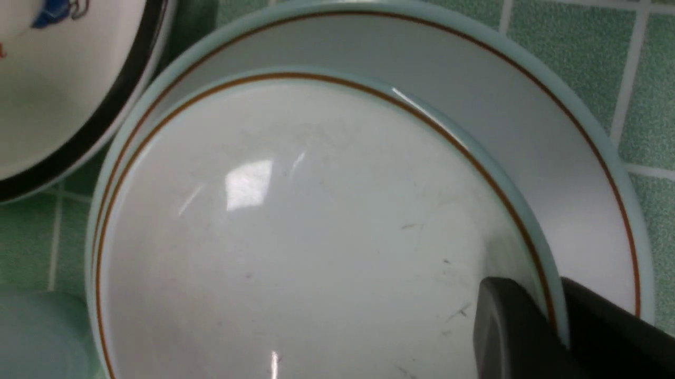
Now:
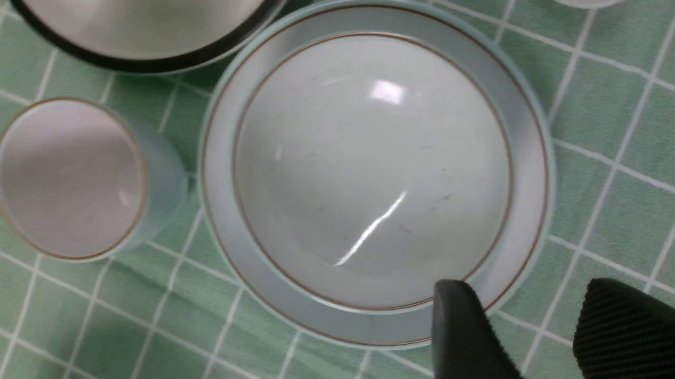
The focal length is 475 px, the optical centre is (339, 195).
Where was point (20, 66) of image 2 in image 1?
out of view
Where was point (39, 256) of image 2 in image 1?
out of view
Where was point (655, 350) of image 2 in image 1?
on the gripper
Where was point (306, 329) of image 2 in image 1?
out of view
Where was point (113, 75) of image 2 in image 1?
out of view
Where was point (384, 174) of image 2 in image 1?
[359, 283]
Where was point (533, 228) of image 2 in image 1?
hidden
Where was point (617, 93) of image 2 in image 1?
out of view
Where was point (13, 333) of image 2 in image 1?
out of view
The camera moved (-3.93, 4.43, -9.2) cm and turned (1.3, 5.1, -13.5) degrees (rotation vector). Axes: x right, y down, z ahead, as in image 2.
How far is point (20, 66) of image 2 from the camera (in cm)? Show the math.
In image 1: out of view, so can't triangulate
Estimated depth ~ 28.8 cm
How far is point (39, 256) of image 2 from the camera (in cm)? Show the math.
In image 1: out of view, so can't triangulate
Estimated depth ~ 28.7 cm
